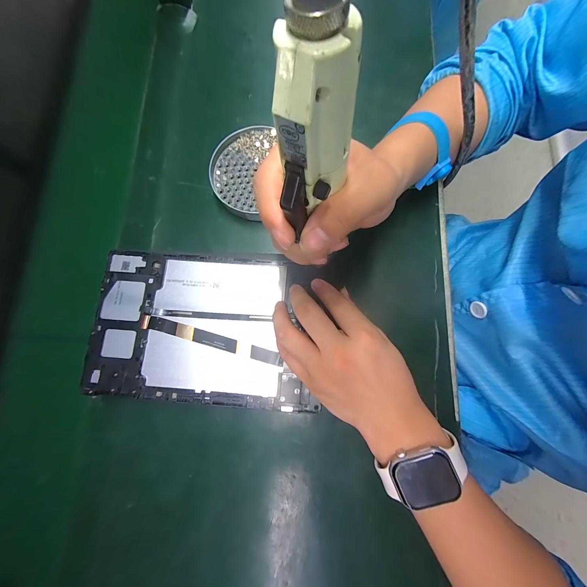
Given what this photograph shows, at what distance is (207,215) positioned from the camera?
0.32 m

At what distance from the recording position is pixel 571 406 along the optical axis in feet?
0.82

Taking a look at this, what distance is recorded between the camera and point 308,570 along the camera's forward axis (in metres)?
0.24

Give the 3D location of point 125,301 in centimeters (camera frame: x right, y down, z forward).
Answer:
(-17.9, 0.9, 27.7)

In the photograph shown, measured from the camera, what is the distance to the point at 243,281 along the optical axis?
28.0 centimetres

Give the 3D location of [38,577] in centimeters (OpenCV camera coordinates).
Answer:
(-25.3, 28.1, 25.8)

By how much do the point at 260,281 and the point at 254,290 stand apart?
11 mm

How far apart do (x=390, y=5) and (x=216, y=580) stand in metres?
0.75

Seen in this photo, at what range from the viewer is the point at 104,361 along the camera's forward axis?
264mm

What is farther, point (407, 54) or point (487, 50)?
point (407, 54)

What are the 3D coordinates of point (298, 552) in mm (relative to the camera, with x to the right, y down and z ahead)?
(5, 245, 246)

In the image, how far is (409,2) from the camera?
0.39 metres

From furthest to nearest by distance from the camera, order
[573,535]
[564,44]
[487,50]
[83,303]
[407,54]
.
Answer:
[573,535] → [407,54] → [83,303] → [487,50] → [564,44]

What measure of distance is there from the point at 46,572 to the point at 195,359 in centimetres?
25.8

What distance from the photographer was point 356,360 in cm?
20.2

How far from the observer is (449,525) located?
20.4 centimetres

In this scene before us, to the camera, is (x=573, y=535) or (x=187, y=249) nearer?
(x=187, y=249)

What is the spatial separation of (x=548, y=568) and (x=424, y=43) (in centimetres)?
58.7

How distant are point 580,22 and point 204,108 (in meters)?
0.38

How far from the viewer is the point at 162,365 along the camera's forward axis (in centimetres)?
26.2

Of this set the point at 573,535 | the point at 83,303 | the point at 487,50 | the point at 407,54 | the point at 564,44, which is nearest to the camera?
the point at 564,44

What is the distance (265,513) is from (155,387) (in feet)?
0.54

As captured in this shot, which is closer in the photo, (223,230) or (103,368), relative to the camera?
(103,368)
